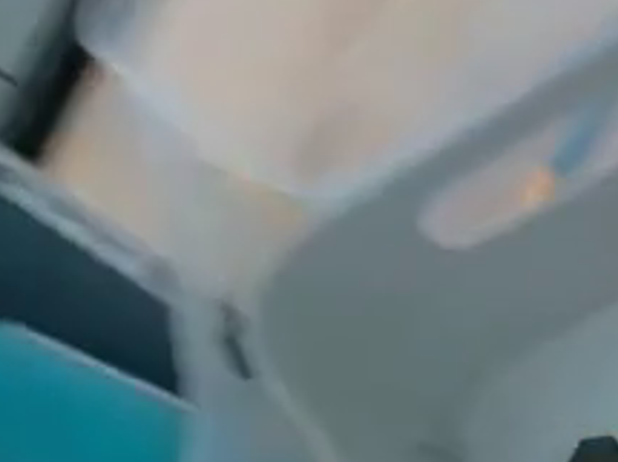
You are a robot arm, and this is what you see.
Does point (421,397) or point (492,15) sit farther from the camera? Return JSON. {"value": "point (492,15)"}
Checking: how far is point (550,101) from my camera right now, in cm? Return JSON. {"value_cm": 19.0}
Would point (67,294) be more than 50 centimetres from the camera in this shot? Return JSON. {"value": false}
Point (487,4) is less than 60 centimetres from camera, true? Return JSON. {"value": true}
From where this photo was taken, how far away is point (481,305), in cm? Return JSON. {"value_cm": 22.8}
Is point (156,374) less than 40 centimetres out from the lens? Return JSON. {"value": true}
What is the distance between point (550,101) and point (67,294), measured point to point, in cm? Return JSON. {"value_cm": 13.0}
